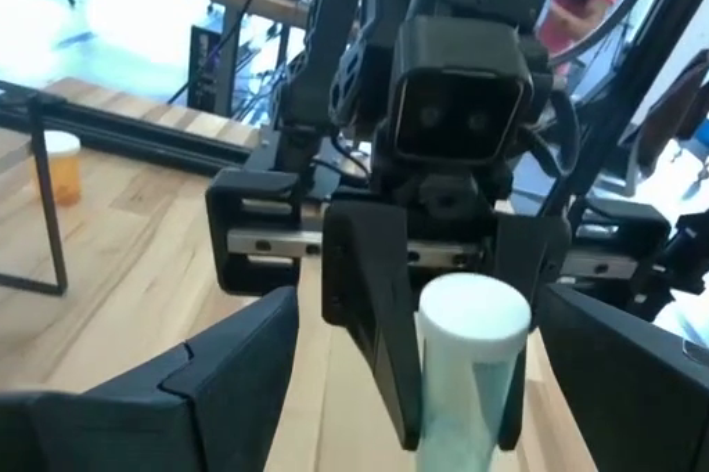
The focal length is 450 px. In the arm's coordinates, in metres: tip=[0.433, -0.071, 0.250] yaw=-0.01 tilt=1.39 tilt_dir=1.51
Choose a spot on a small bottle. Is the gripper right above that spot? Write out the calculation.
Small bottle: pixel (472, 306)
Going straight down, the gripper lands at: (418, 305)
Offset right in the picture ~ 0.012 m
Offset up in the picture ~ -0.002 m
Picture right, in the arm's axes = (cos(yaw), sin(yaw)) = (cos(-0.01), sin(-0.01)) = (1.000, -0.010)
Picture up, in the arm's axes = (-sin(yaw), cos(yaw)) = (0.010, 1.000)
Move = offset right * picture right + offset up * picture up = 0.012 * (1.000, -0.010) + (-0.002) * (0.010, 1.000) = (0.012, -0.002) m
Goal = tip + move = (0.433, -0.071) + (0.012, -0.002) = (0.445, -0.073) m
Length of the move = sqrt(0.012**2 + (-0.002)**2) = 0.012 m
Lined up (within 0.02 m)? 0.012 < 0.02, so yes
